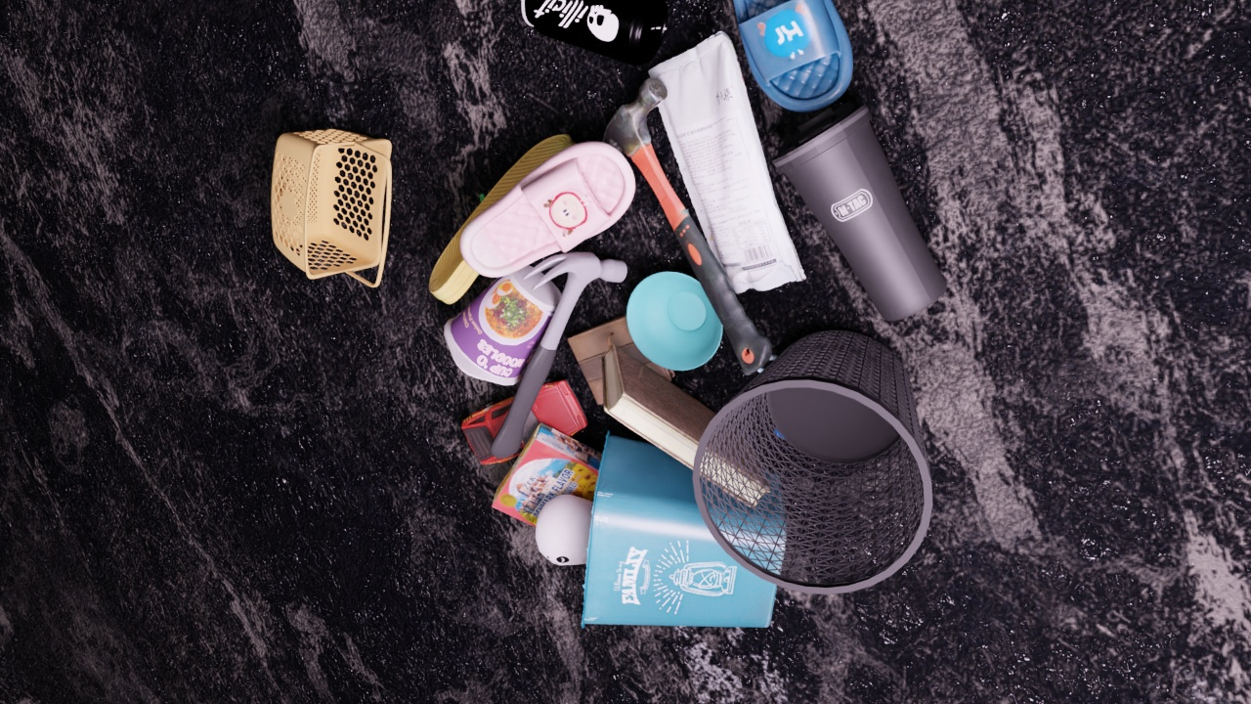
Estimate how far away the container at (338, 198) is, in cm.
119.1
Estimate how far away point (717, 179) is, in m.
0.95
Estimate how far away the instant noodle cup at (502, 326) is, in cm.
114.3
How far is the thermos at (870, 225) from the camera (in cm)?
91.9
